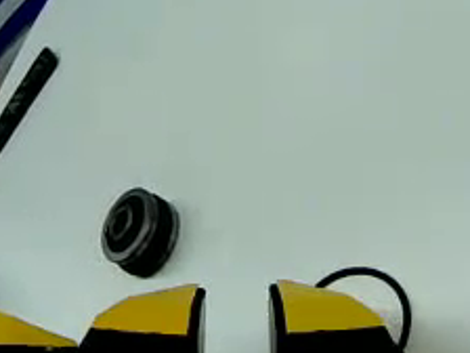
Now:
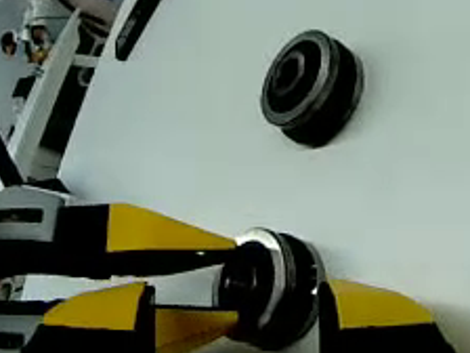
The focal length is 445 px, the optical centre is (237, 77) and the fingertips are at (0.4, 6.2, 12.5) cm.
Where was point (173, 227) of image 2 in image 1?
[30, 330]
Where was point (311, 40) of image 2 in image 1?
[139, 197]
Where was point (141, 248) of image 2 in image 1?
[6, 343]
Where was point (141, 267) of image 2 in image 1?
out of view
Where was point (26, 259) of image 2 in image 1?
out of view
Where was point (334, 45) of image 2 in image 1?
[156, 202]
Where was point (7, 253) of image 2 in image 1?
out of view
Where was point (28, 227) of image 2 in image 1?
out of view
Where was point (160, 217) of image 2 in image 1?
[21, 321]
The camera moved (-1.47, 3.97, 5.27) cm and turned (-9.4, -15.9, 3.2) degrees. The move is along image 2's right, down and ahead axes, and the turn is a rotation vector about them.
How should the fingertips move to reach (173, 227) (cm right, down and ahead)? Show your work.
Same point in image 1: (30, 330)
Lens distortion: too large to triangulate
Estimated depth ≈ 15.0 cm
Right of the camera ≈ -2.3 cm
Down from the camera ≈ 5.3 cm
From the fingertips = (right, down, depth) - fingertips = (-2.3, 5.3, 15.0) - (0.4, 6.2, 12.5) = (-2.7, -0.9, 2.5) cm
Between the fingers? no
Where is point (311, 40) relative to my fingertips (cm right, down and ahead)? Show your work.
Same point in image 1: (139, 197)
Lens distortion: too large to triangulate
Estimated depth ≈ 17.6 cm
Right of the camera = (x - centre x) · depth / focal length = (311 - 237) · 17.6 / 445 = 2.9 cm
Down from the camera = (y - centre y) · depth / focal length = (40 - 77) · 17.6 / 445 = -1.5 cm
From the fingertips = (right, down, depth) - fingertips = (2.9, -1.5, 17.6) - (0.4, 6.2, 12.5) = (2.5, -7.7, 5.1) cm
Between the fingers? no
